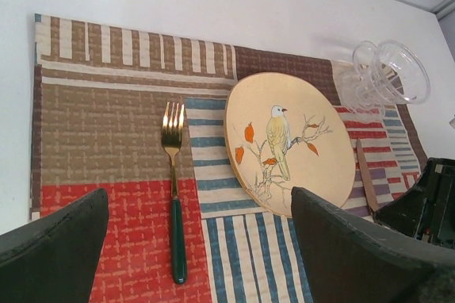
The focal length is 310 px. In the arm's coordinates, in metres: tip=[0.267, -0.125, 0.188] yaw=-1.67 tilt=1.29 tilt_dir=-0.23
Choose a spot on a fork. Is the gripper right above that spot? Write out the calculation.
Fork: at (173, 118)
Spot straight below the gripper: (132, 240)
Error right in the image ≈ 0.036 m
Error up in the image ≈ 0.138 m
Image right, in the arm's axes = (cos(yaw), sin(yaw)) = (cos(-1.67), sin(-1.67)) = (-0.099, -0.995)
Image up, in the arm's axes = (-sin(yaw), cos(yaw)) = (0.995, -0.099)
Move = error right × image right + error up × image up = 0.036 × (-0.099, -0.995) + 0.138 × (0.995, -0.099) = (0.134, -0.049) m
Target = tip + move = (0.267, -0.125) + (0.134, -0.049) = (0.401, -0.174) m
Length of the move = √(0.134² + (-0.049)²) = 0.143 m
Lined up (within 0.02 m)? 0.143 ≥ 0.02, so no
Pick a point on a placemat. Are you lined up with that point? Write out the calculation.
Placemat: at (107, 80)
Spot straight below the gripper: (132, 240)
Error right in the image ≈ -0.041 m
Error up in the image ≈ 0.173 m
Image right, in the arm's axes = (cos(yaw), sin(yaw)) = (cos(-1.67), sin(-1.67)) = (-0.099, -0.995)
Image up, in the arm's axes = (-sin(yaw), cos(yaw)) = (0.995, -0.099)
Move = error right × image right + error up × image up = -0.041 × (-0.099, -0.995) + 0.173 × (0.995, -0.099) = (0.176, 0.024) m
Target = tip + move = (0.267, -0.125) + (0.176, 0.024) = (0.443, -0.101) m
Length of the move = √(0.176² + 0.024²) = 0.178 m
Lined up (within 0.02 m)? 0.178 ≥ 0.02, so no
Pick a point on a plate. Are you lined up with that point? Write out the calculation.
Plate: at (286, 136)
Spot straight below the gripper: (132, 240)
Error right in the image ≈ 0.192 m
Error up in the image ≈ 0.142 m
Image right, in the arm's axes = (cos(yaw), sin(yaw)) = (cos(-1.67), sin(-1.67)) = (-0.099, -0.995)
Image up, in the arm's axes = (-sin(yaw), cos(yaw)) = (0.995, -0.099)
Move = error right × image right + error up × image up = 0.192 × (-0.099, -0.995) + 0.142 × (0.995, -0.099) = (0.122, -0.205) m
Target = tip + move = (0.267, -0.125) + (0.122, -0.205) = (0.389, -0.330) m
Length of the move = √(0.122² + (-0.205)²) = 0.239 m
Lined up (within 0.02 m)? 0.239 ≥ 0.02, so no
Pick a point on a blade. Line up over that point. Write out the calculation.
Blade: at (371, 197)
Spot straight below the gripper: (132, 240)
Error right in the image ≈ 0.338 m
Error up in the image ≈ 0.073 m
Image right, in the arm's axes = (cos(yaw), sin(yaw)) = (cos(-1.67), sin(-1.67)) = (-0.099, -0.995)
Image up, in the arm's axes = (-sin(yaw), cos(yaw)) = (0.995, -0.099)
Move = error right × image right + error up × image up = 0.338 × (-0.099, -0.995) + 0.073 × (0.995, -0.099) = (0.039, -0.344) m
Target = tip + move = (0.267, -0.125) + (0.039, -0.344) = (0.306, -0.469) m
Length of the move = √(0.039² + (-0.344)²) = 0.346 m
Lined up before moving (within 0.02 m)? 0.346 ≥ 0.02, so no
